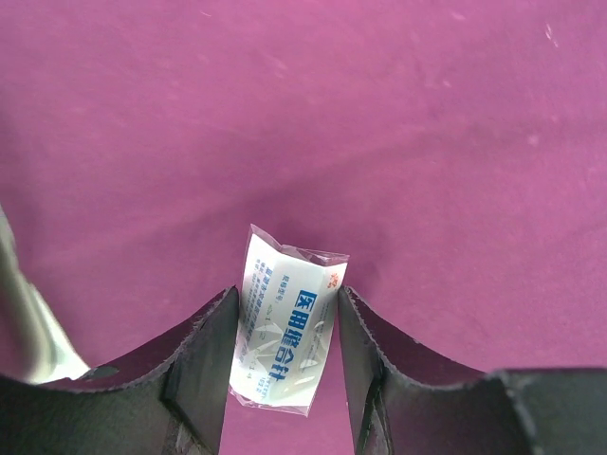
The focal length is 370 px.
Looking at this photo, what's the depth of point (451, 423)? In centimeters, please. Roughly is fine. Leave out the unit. 4
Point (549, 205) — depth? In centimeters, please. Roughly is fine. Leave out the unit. 16
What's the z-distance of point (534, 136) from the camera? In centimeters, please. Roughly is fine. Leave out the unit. 15
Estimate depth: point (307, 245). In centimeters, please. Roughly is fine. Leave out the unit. 16
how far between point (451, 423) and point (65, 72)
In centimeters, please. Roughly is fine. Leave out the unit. 17
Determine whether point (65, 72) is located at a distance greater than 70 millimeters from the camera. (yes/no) yes
